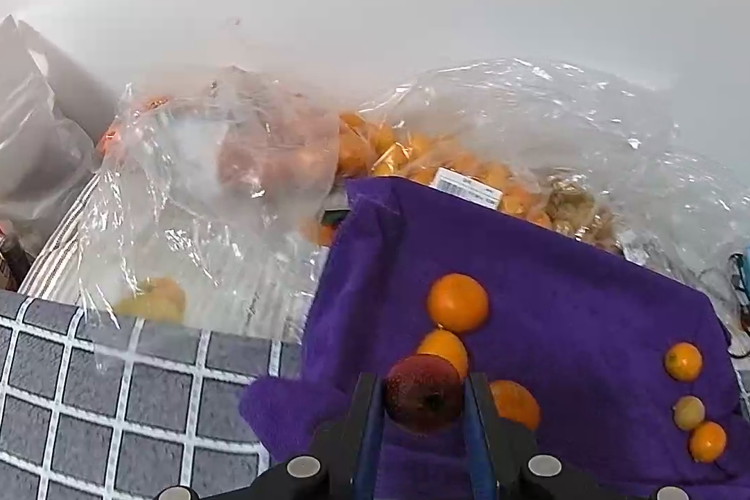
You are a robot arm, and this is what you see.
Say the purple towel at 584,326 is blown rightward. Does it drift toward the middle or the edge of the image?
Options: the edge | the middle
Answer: the edge
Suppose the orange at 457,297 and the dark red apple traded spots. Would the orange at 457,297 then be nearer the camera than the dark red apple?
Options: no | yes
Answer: yes
